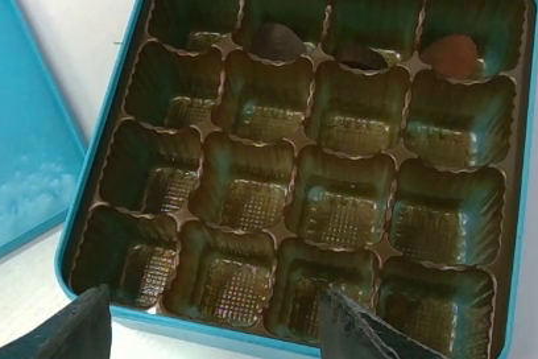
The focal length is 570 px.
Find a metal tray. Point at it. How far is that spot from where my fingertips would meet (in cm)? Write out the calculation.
Where the fingertips would meet: at (212, 298), depth ≈ 15.0 cm
Metal tray: at (305, 176), depth ≈ 27.5 cm
Ahead = object depth - fingertip depth = 27.5 - 15.0 = 12.5 cm
Right of the fingertips ≈ 4.3 cm
Down from the fingertips ≈ -4.5 cm
Total distance = √(ahead² + right² + down²) = √(12.5² + 4.3² + (-4.5)²) = 14.0 cm
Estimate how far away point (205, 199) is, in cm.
27.6
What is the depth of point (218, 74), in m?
0.283
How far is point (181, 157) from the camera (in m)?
0.287
